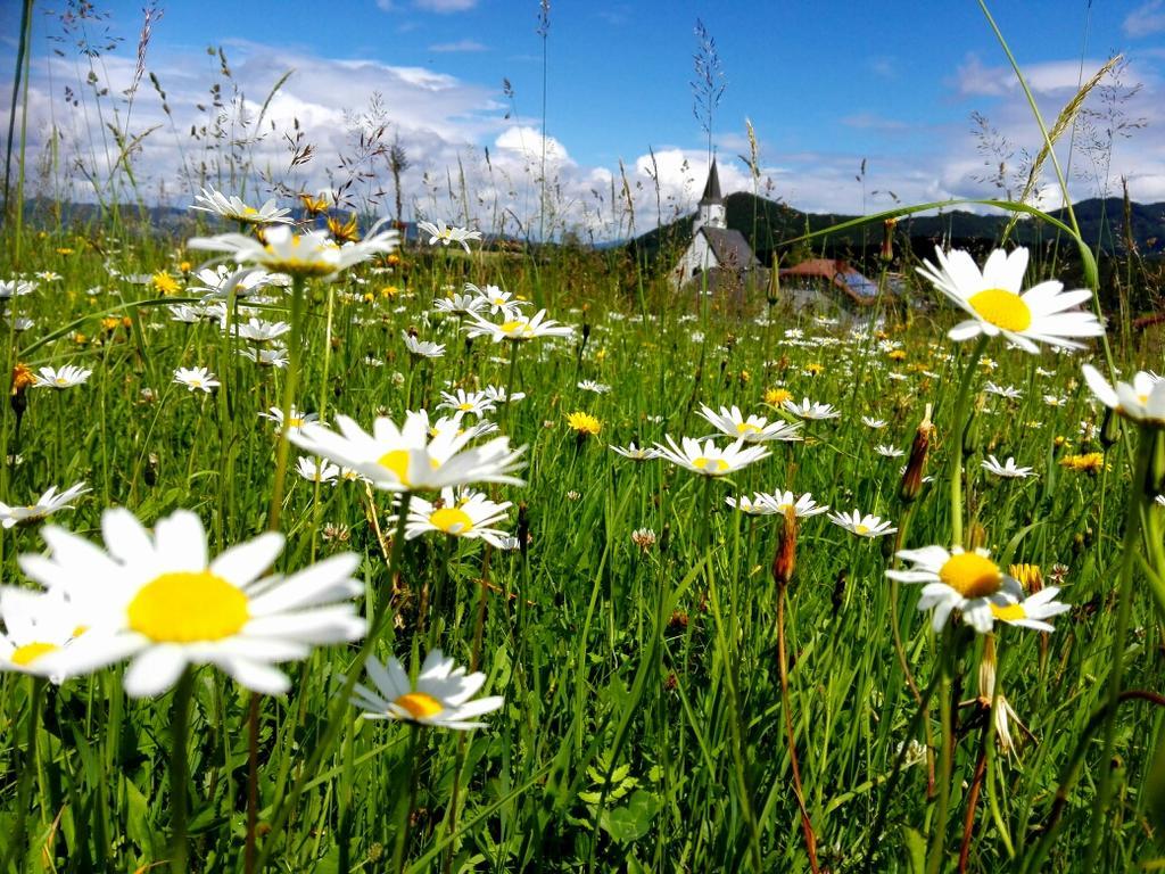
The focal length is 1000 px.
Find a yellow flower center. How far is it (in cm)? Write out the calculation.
Pixel: (188, 609)
Opposite edges: (127, 610), (247, 605)
Size in the image = √((247 − 127)² + (610 − 605)²) = 120 px
True size ≈ 1.8 cm
Depth = focal length × true size / size in the image = 1000 × 1.8 / 120 = 15.0 cm
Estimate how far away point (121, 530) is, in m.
0.157
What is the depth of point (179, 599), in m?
0.151
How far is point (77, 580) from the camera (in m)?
0.150
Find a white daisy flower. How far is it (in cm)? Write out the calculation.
Pixel: (192, 602)
Opposite edges: (25, 572), (365, 624)
Size in the image = √((365 − 25)² + (624 − 572)²) = 344 px
True size ≈ 5.2 cm
Depth = focal length × true size / size in the image = 1000 × 5.2 / 344 = 15.1 cm
